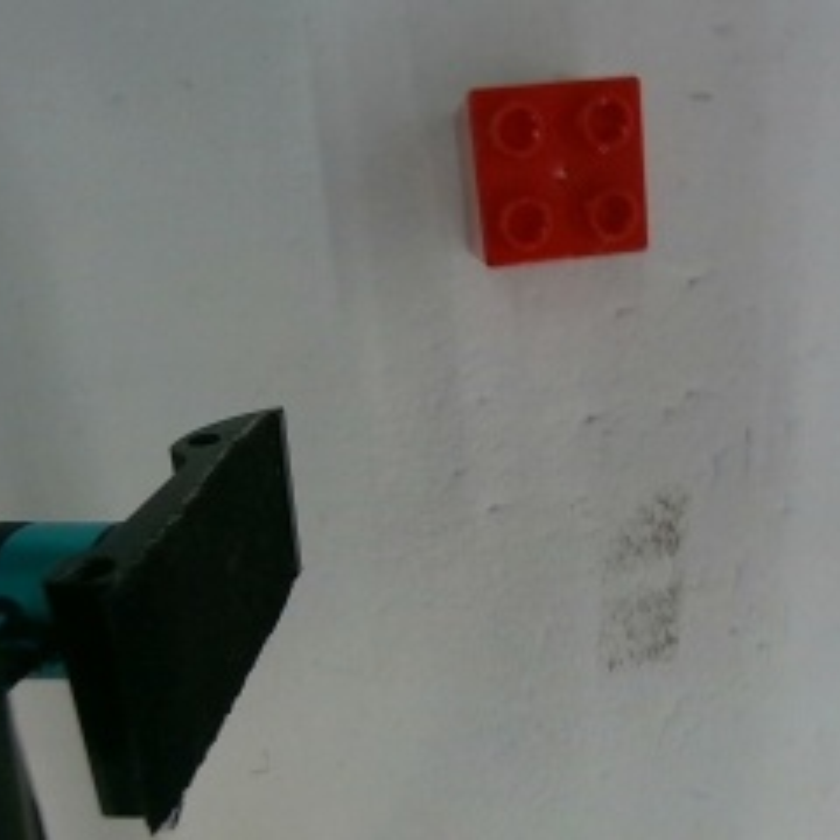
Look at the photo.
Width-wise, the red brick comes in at 30 mm.
